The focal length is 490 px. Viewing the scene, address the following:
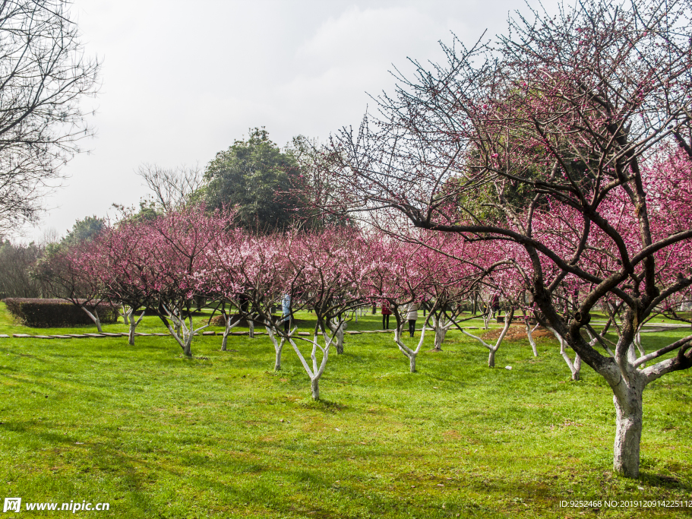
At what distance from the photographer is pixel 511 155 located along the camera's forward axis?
16.7 ft

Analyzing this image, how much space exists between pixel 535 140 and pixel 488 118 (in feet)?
1.98

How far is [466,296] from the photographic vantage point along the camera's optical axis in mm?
11854

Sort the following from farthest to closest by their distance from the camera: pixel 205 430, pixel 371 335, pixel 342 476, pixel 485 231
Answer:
1. pixel 371 335
2. pixel 205 430
3. pixel 342 476
4. pixel 485 231

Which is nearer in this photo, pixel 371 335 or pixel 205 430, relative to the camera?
pixel 205 430

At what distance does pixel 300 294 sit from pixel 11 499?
467 inches

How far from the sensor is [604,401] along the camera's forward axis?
32.8 ft

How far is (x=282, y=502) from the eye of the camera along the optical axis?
524 centimetres

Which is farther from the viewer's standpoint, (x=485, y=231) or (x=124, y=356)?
(x=124, y=356)

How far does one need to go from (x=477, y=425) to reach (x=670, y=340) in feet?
42.5

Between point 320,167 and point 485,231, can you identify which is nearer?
point 485,231

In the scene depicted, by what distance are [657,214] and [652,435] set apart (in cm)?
360

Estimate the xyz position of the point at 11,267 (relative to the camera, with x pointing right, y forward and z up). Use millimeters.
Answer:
(-26836, 39065, -608)

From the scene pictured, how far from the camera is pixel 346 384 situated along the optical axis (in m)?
12.3

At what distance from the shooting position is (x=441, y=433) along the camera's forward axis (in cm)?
837

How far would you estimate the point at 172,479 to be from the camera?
18.7 ft

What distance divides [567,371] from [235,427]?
29.9ft

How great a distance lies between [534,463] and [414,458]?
1592mm

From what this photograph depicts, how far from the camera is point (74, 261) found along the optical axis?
77.4 ft

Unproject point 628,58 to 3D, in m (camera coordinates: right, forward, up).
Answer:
(2.82, 4.96, 2.00)

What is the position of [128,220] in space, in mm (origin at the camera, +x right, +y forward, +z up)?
(-11276, 25350, 2011)

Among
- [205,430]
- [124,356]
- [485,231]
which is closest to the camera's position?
[485,231]

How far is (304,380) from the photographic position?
40.2 ft
